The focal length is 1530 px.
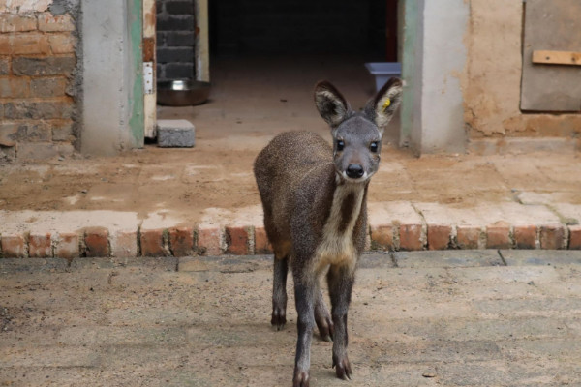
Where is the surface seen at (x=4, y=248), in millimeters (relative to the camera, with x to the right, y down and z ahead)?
(-1842, 352, 9844)

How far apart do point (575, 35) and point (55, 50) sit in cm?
434

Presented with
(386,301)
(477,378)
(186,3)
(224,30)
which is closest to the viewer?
(477,378)

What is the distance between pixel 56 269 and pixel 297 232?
8.71ft

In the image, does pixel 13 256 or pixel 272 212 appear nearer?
pixel 272 212

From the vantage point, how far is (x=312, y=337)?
822 centimetres

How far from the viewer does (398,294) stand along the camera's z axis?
29.9 feet

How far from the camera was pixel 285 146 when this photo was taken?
334 inches

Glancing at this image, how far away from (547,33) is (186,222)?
412 centimetres

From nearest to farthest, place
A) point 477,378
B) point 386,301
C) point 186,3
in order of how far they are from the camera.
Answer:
point 477,378 → point 386,301 → point 186,3

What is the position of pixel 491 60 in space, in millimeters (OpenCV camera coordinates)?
(1683, -1116, 12816)

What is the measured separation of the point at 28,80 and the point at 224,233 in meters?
3.21

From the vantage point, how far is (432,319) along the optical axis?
8507 millimetres

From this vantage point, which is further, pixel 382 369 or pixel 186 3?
pixel 186 3

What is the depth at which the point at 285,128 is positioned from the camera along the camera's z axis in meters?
14.7

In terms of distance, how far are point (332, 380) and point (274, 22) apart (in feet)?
52.4

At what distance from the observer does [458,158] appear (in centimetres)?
1282

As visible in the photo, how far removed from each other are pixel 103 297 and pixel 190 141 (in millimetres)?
4461

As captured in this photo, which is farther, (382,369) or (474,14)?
(474,14)

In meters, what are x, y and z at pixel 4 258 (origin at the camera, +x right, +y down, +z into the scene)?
(-1.85, 0.42, 9.88)

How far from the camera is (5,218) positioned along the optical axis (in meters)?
10.3

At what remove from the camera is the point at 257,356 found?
25.7 ft

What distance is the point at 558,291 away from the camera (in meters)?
9.11
